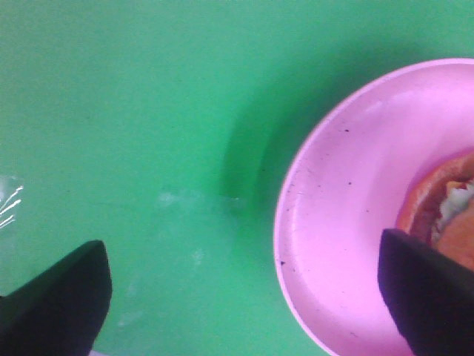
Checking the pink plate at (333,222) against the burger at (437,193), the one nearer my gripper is the pink plate.
